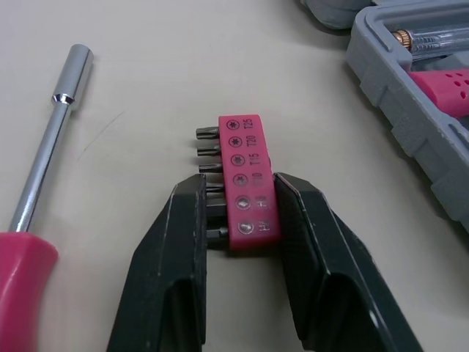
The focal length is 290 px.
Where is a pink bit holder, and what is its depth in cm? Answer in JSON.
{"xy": [248, 184], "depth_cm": 9.1}
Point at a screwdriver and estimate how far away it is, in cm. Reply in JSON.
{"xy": [46, 143], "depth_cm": 9.6}
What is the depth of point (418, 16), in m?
0.123
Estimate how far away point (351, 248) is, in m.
0.062
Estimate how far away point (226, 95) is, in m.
0.122
